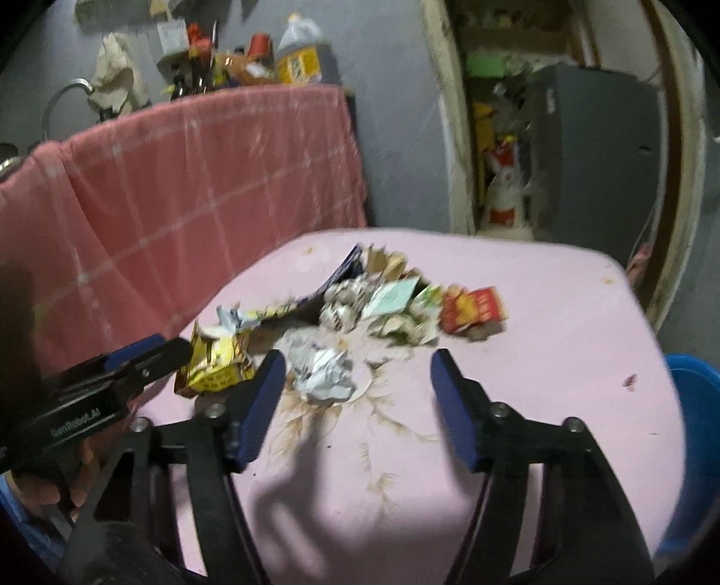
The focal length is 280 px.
the point at (569, 227) behind the point at (196, 135) (depth) (mm): 548
distance from camera to the point at (568, 202) (mm): 750
the point at (554, 413) distance from viewpoint (mm): 114
